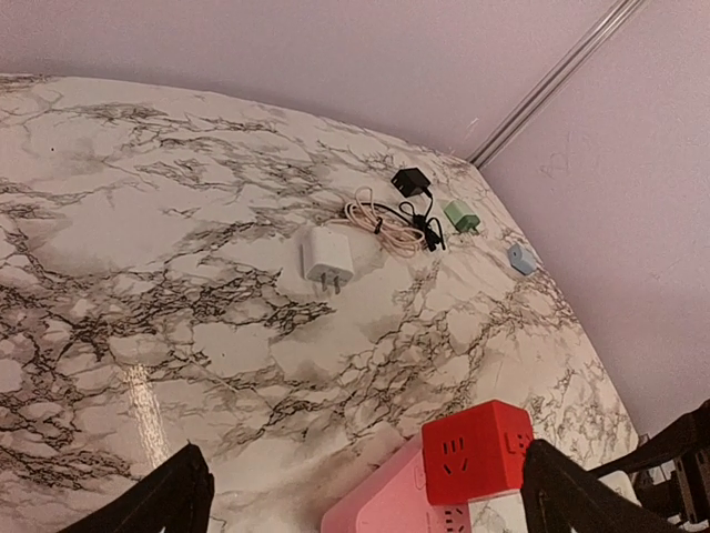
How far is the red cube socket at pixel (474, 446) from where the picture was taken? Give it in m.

0.207 m

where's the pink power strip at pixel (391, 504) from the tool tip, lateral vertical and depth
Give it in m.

right: 0.016 m, then down: 0.114 m, then forward: 0.055 m

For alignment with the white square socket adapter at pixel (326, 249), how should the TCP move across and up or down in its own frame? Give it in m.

left: 0.032 m, then down: 0.027 m

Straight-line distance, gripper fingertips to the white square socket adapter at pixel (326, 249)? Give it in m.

0.242 m

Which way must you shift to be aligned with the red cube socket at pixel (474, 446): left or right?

right

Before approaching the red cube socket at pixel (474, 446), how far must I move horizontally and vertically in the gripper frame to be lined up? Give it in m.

right: 0.068 m, then down: 0.096 m

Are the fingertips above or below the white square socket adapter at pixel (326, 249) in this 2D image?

below

